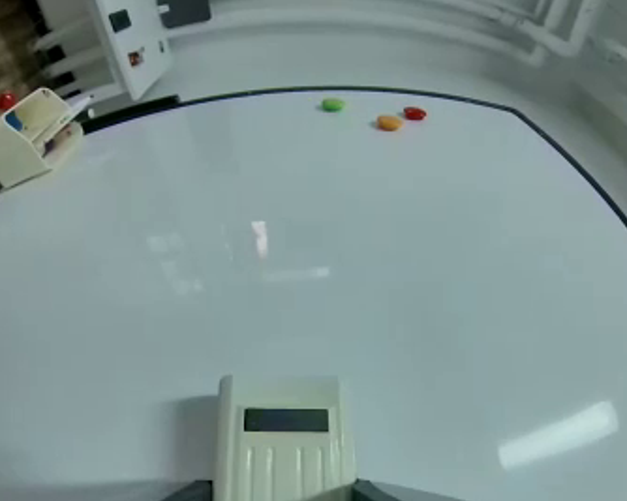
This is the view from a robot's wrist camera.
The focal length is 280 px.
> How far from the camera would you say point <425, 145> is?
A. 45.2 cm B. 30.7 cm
B.
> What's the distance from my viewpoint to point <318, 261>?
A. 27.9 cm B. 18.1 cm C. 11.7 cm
B.
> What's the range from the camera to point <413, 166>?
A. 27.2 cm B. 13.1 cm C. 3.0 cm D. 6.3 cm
A.
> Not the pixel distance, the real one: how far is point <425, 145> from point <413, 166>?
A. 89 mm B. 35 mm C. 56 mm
C.
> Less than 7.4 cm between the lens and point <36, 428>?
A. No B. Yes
A.
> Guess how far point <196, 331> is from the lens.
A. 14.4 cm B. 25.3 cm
A.
